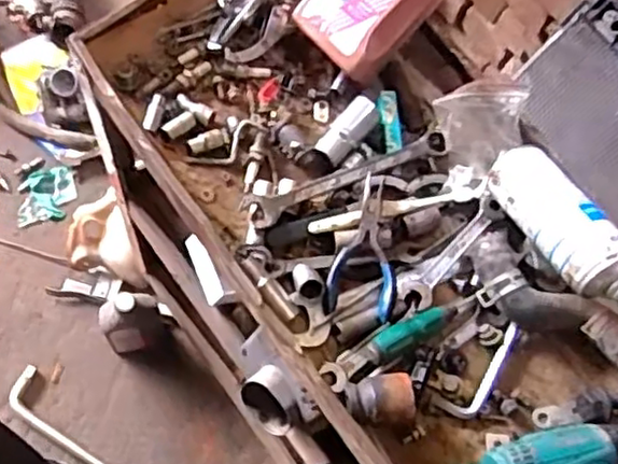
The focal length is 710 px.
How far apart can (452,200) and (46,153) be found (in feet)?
3.473

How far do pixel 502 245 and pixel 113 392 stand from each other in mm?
904

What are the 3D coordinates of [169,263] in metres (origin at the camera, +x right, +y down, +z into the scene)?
(-0.213, 0.047, 1.064)

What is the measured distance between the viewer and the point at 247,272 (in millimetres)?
719

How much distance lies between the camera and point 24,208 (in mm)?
1502

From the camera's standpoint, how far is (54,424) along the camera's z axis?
1310mm

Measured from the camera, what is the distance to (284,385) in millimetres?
898

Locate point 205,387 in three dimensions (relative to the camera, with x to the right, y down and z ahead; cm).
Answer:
(-20.6, 30.7, 137.3)

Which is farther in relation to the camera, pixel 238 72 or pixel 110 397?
pixel 110 397

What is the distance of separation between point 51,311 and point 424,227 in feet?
3.046

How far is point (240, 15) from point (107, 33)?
6.11 inches

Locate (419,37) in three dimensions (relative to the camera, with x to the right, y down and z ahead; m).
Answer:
(0.122, -0.220, 0.856)

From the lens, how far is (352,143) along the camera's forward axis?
81.0 cm

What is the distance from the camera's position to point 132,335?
1321 millimetres

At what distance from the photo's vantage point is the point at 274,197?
76.5 centimetres

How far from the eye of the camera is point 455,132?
82.2 cm

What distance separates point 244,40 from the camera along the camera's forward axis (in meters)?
0.845

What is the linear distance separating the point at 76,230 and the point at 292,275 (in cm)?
83.0

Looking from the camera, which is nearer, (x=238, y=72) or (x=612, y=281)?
(x=612, y=281)

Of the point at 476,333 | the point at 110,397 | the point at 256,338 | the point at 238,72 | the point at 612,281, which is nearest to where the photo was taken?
the point at 612,281

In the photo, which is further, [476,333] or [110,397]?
[110,397]

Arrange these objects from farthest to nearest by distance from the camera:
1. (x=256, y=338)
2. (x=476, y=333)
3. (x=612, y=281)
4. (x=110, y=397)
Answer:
(x=110, y=397)
(x=256, y=338)
(x=476, y=333)
(x=612, y=281)

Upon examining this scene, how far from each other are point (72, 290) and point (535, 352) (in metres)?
0.990
